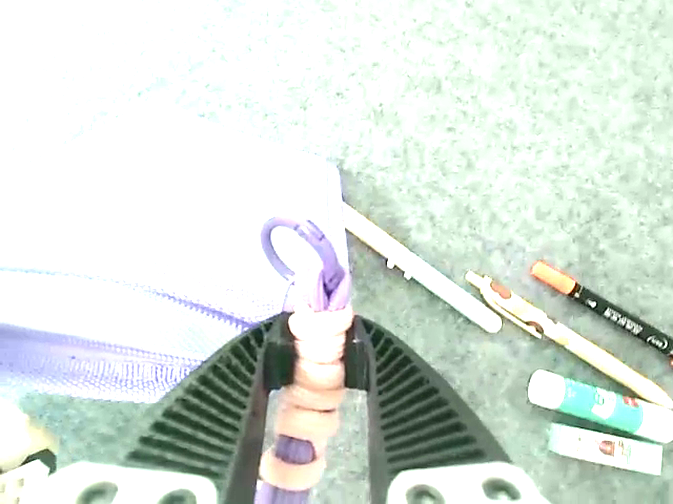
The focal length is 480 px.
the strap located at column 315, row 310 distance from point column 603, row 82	302 millimeters
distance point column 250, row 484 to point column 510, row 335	243 millimeters
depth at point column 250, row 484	90 millimeters
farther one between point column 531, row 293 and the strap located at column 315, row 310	Point column 531, row 293
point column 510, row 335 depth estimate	297 millimeters
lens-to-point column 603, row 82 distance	326 millimeters
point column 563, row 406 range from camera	278 millimeters
